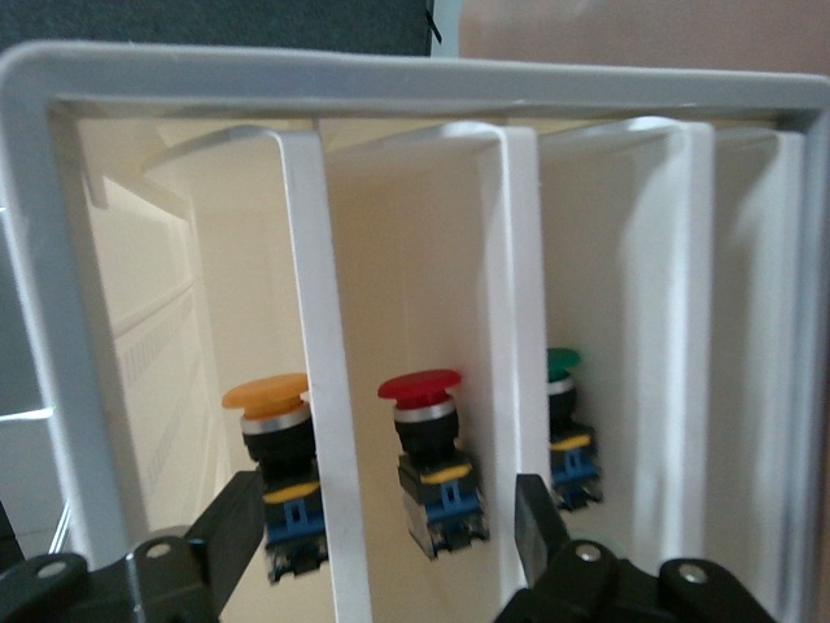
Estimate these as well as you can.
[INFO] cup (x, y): cup not visible
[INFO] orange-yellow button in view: yes
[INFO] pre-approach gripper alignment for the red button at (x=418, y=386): 1 centimeter to the right, 3 centimeters up
